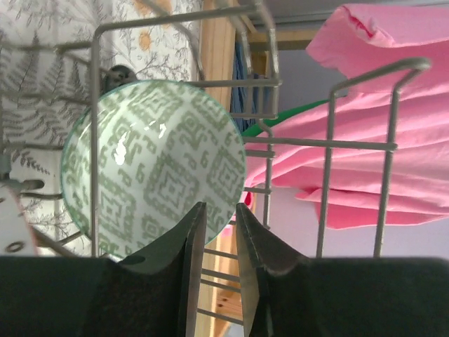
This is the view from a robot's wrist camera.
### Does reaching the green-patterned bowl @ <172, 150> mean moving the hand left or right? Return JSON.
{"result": "left"}

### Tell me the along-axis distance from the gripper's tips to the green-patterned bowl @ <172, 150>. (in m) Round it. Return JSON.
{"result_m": 0.07}

